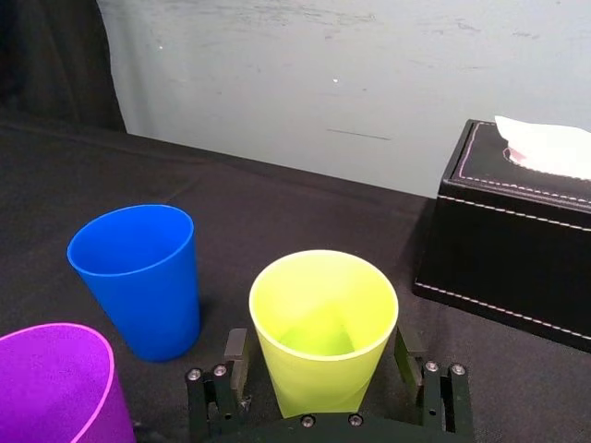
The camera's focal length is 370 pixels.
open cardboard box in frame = No.
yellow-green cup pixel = (323,333)
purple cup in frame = Yes.
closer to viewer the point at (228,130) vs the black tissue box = black tissue box
